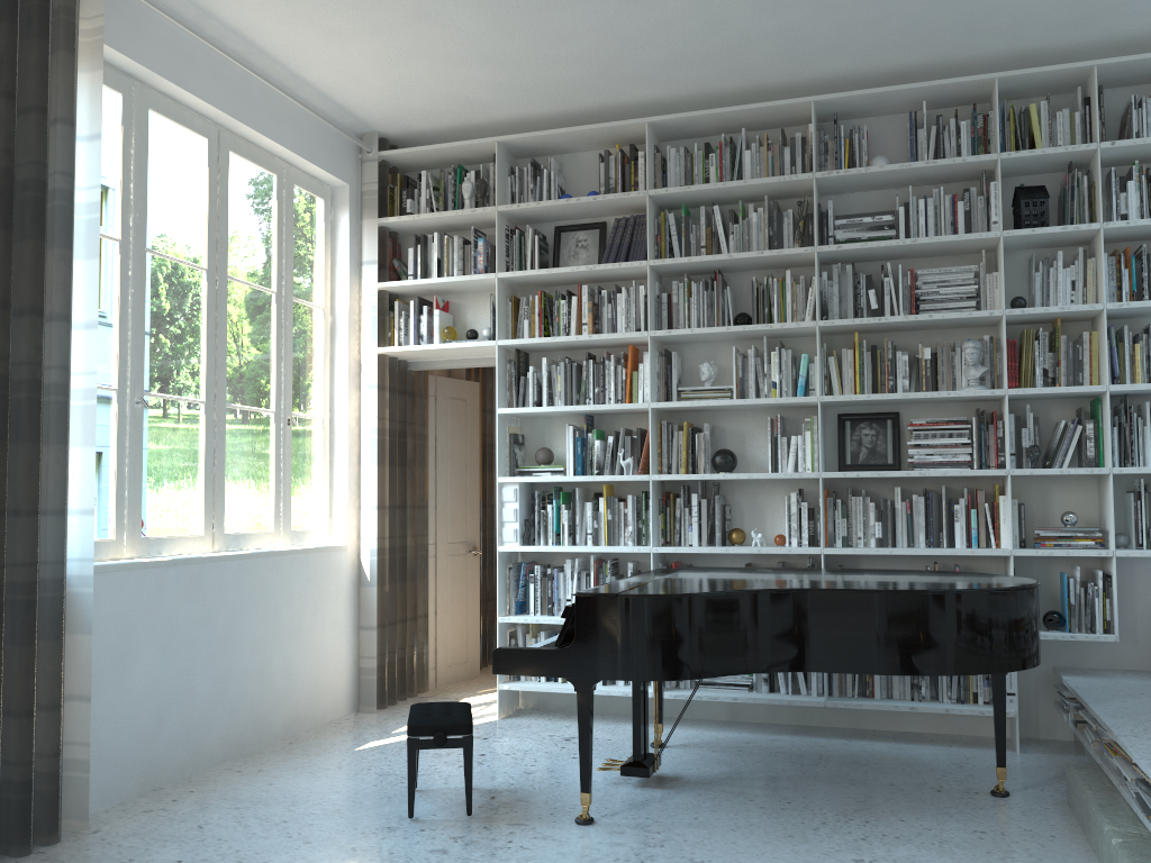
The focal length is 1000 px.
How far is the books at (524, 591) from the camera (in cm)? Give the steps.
Edges: (526, 562), (524, 614)
Physical size ≈ 28.4 cm
Apparent size = sqrt((526 - 524)^2 + (614 - 562)^2) = 52 px
Depth = focal length * physical size / apparent size = 1000 * 28.4 / 52 = 546.2 cm
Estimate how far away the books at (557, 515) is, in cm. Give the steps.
Edges: (557, 486), (557, 545)
Physical size ≈ 32.0 cm
Apparent size = 545 - 486 = 59 px
Depth = focal length * physical size / apparent size = 1000 * 32.0 / 59 = 542.4 cm
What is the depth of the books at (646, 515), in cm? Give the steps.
Edges: (646, 490), (646, 546)
Physical size ≈ 29.0 cm
Apparent size = 546 - 490 = 56 px
Depth = focal length * physical size / apparent size = 1000 * 29.0 / 56 = 517.9 cm
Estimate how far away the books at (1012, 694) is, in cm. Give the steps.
Edges: (1011, 672), (1012, 710)
Physical size ≈ 17.9 cm
Apparent size = sqrt((1012 - 1011)^2 + (710 - 672)^2) = 38 px
Depth = focal length * physical size / apparent size = 1000 * 17.9 / 38 = 471.1 cm
